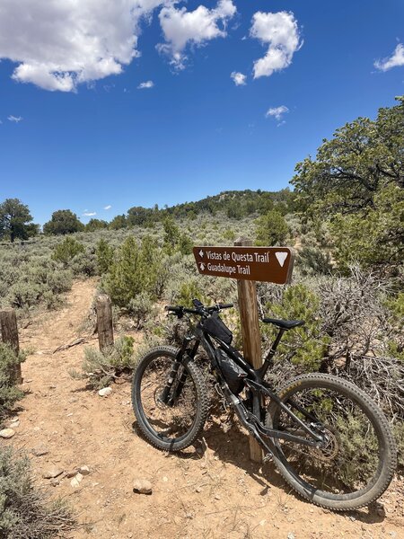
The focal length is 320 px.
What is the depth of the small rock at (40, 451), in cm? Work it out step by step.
Edge pixels: (32, 453), (48, 448)
True span: about 16.2 cm
Apparent span = sqrt((48 - 32)^2 + (453 - 448)^2) = 17 px
Depth = focal length * true span / apparent span = 320 * 16.2 / 17 = 304.9 cm
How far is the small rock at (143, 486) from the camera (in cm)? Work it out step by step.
Edge pixels: (132, 487), (152, 487)
True span: about 15.6 cm
Apparent span = 152 - 132 = 20 px
Depth = focal length * true span / apparent span = 320 * 15.6 / 20 = 249.6 cm
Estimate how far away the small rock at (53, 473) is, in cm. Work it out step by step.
Edge pixels: (44, 478), (61, 468)
True span: about 17.5 cm
Apparent span = sqrt((61 - 44)^2 + (478 - 468)^2) = 20 px
Depth = focal length * true span / apparent span = 320 * 17.5 / 20 = 280.0 cm
